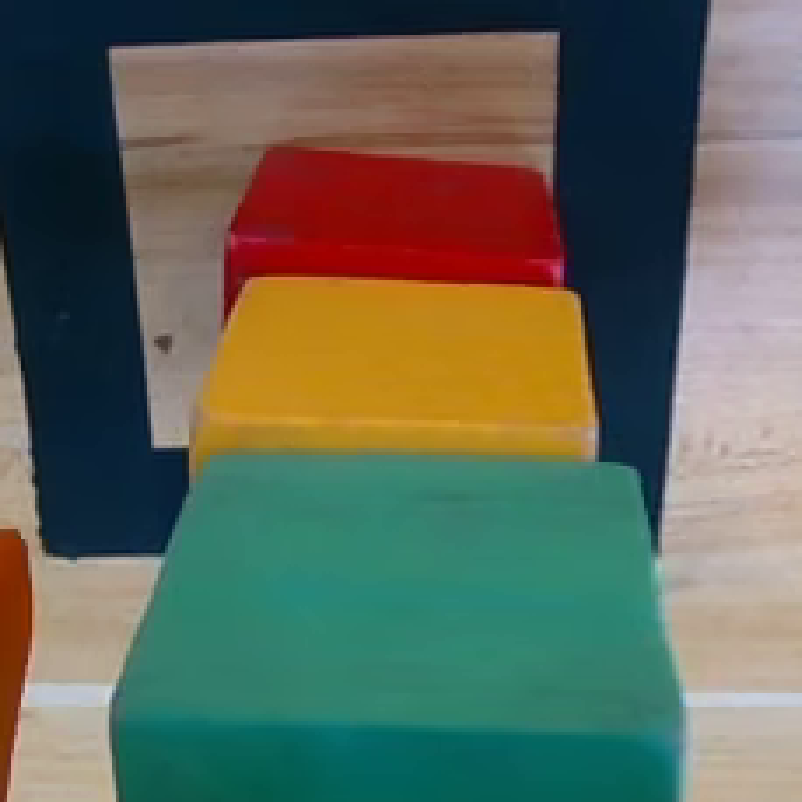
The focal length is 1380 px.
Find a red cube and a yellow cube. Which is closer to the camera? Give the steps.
Red cube: at (323, 211), depth ≈ 17.6 cm
Yellow cube: at (330, 362), depth ≈ 14.6 cm
Depths: 14.6 < 17.6
Closer to the camera: yellow cube
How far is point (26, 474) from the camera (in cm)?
22.5
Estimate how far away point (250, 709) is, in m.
0.107
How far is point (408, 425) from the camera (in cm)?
13.6
